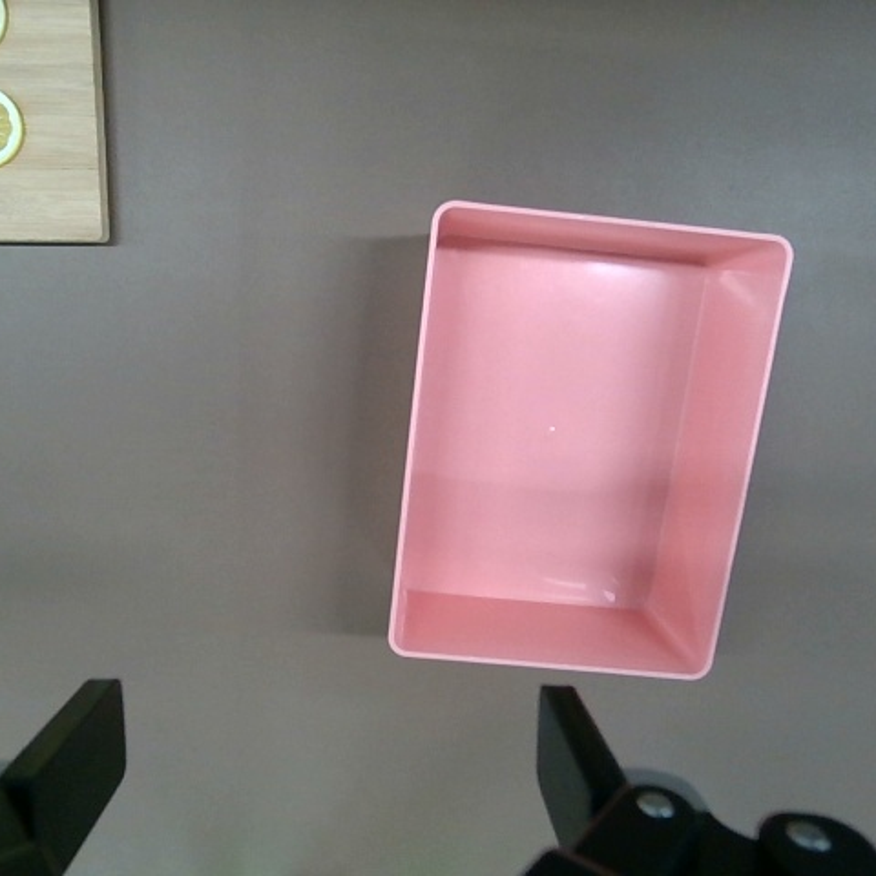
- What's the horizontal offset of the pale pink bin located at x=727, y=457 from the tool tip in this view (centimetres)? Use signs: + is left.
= -26.4
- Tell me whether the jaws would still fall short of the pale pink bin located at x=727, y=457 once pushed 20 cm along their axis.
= Yes.
